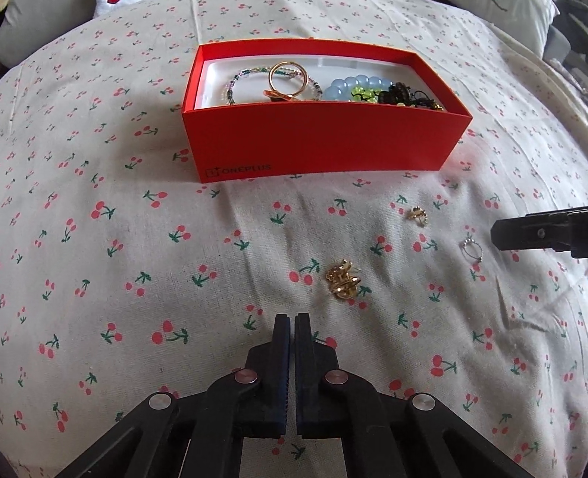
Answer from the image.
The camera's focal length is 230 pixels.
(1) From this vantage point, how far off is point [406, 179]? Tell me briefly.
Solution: The range from the camera to point [406, 179] is 18.7 cm.
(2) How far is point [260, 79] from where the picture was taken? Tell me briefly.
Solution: The camera sees point [260, 79] at a depth of 17.6 cm.
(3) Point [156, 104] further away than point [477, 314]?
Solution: yes
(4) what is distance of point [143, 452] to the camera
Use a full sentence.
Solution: The distance from the camera to point [143, 452] comes out to 4.2 cm.
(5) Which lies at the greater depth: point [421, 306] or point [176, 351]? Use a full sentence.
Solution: Of point [421, 306] and point [176, 351], the one with the larger depth is point [421, 306].
